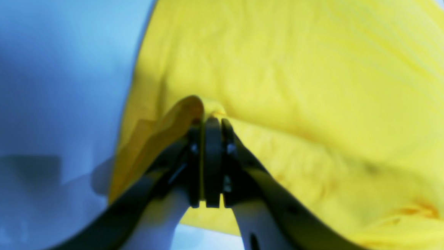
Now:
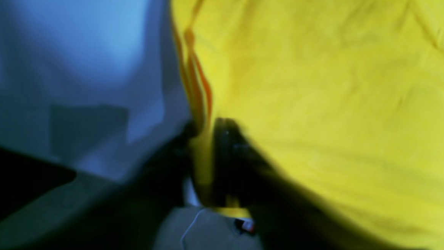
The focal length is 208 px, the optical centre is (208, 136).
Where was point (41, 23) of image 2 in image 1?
out of view
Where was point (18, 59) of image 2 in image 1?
out of view
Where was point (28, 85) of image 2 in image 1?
out of view
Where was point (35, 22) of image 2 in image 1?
out of view
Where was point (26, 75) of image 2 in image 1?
out of view
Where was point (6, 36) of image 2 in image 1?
out of view
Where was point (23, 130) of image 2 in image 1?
out of view
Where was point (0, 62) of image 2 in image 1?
out of view
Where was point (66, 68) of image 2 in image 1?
out of view
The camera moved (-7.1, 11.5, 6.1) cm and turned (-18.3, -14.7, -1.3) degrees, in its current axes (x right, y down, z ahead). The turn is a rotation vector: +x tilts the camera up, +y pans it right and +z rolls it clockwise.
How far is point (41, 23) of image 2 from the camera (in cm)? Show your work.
Match in image 1: out of view, so can't triangulate
Estimated depth ≈ 11.5 cm
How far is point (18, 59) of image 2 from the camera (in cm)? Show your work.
Match in image 1: out of view, so can't triangulate
Estimated depth ≈ 12.0 cm
